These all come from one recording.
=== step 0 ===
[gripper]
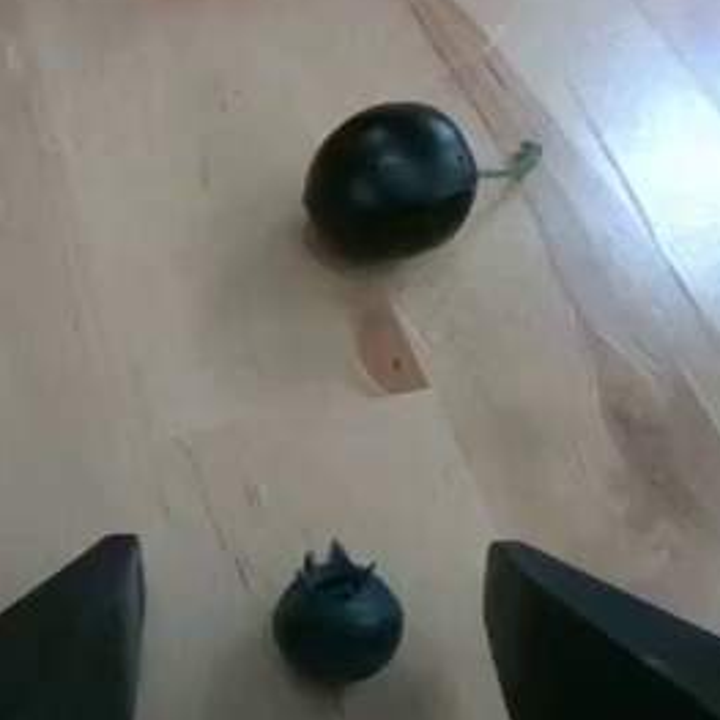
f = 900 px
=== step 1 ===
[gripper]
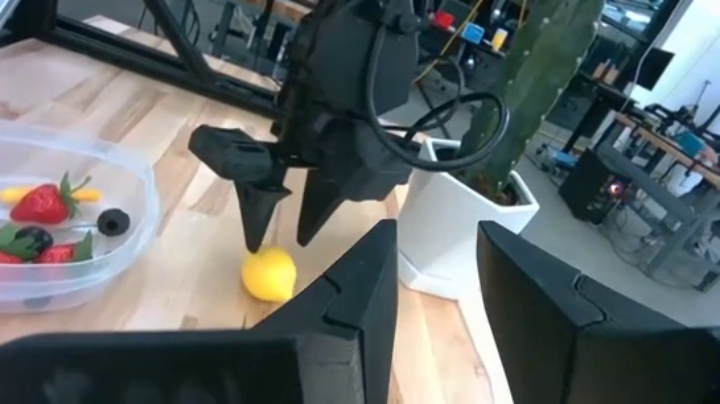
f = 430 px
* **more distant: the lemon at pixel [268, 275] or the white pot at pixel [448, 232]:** white pot
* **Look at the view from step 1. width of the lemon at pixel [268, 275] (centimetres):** 4.6
